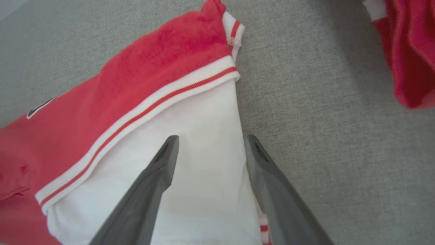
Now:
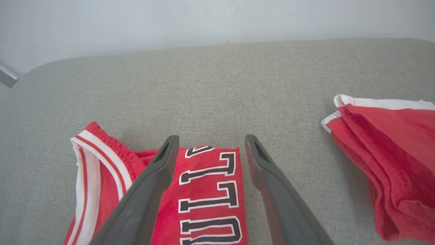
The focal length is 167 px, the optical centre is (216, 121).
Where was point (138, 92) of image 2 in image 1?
[37, 33]
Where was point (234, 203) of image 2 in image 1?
moved
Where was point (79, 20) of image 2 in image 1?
out of view
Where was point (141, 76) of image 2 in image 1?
[40, 12]
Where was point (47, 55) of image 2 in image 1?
out of view
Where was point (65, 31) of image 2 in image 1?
out of view
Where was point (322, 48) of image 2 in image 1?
out of view
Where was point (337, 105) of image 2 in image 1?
out of view
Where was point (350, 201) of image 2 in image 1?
[353, 74]
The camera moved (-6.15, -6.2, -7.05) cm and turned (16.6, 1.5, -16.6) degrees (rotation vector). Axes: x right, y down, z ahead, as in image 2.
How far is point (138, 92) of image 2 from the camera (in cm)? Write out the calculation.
Match in image 1: (37, 33)
Lens distortion: too large to triangulate
Estimated depth ~ 29.6 cm
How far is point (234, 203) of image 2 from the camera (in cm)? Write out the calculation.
Match in image 1: it moved, so can't triangulate
Estimated depth ~ 16.9 cm
